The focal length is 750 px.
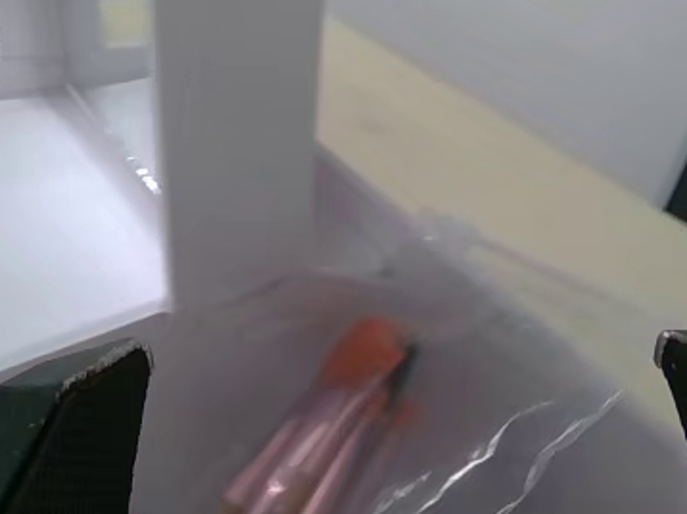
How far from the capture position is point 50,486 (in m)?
0.068

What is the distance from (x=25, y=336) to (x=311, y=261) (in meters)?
0.069

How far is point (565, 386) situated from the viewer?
0.572 ft

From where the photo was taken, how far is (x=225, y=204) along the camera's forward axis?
163 mm

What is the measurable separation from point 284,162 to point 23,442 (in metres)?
0.106

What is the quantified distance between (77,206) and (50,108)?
0.226 ft

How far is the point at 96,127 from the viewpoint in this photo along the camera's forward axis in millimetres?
258

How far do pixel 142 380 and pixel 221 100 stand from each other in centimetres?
6.7

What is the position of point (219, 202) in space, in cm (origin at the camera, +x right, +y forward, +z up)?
(-2.6, 16.2, 1.1)

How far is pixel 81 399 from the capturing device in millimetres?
77

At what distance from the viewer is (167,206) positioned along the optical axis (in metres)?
0.155

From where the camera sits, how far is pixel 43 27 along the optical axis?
0.275m

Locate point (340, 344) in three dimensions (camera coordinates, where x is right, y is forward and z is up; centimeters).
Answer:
(-0.1, 20.6, -2.4)

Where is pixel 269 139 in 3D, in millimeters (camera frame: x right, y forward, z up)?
(-15, 159, 24)

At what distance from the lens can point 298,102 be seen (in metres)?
0.158

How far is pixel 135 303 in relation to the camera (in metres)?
0.185

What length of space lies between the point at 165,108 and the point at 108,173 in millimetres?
105
